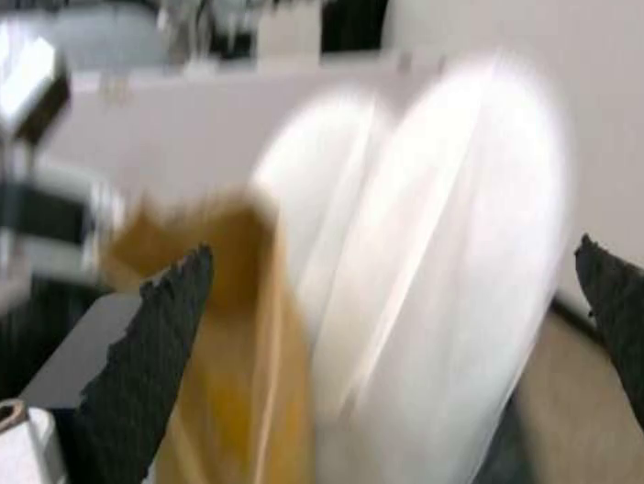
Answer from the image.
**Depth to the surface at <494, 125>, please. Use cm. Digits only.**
18.6

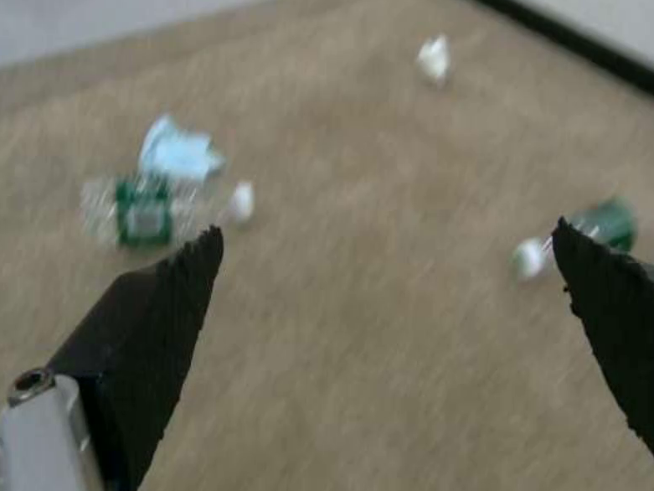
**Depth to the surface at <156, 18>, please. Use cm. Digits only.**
81.6

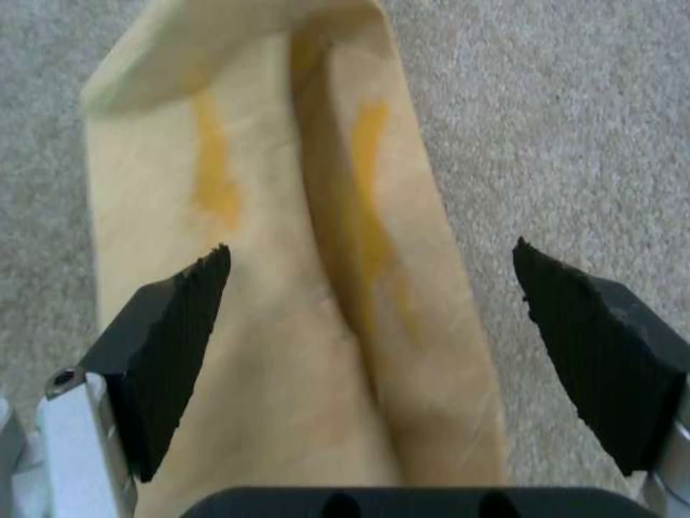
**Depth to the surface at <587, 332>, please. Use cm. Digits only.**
9.2

